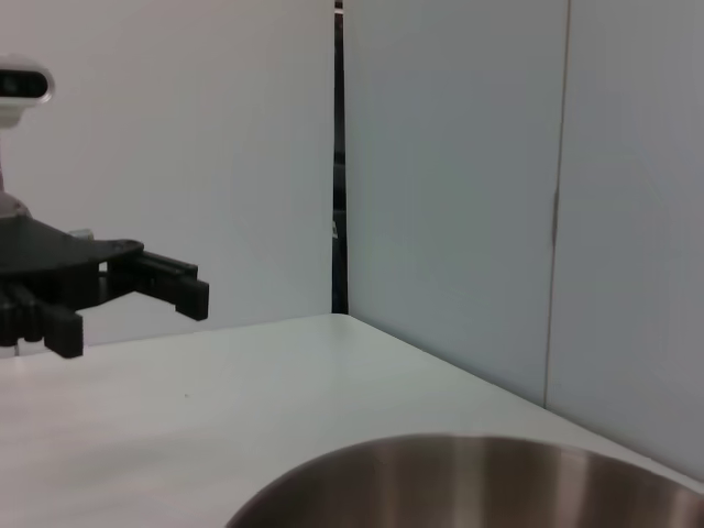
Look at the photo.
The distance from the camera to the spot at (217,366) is 0.74 m.
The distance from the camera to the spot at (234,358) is 0.77 m.
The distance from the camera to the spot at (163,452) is 0.53 m.
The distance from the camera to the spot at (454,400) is 0.65 m.
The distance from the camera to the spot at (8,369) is 0.73 m.
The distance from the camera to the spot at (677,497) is 0.31 m.
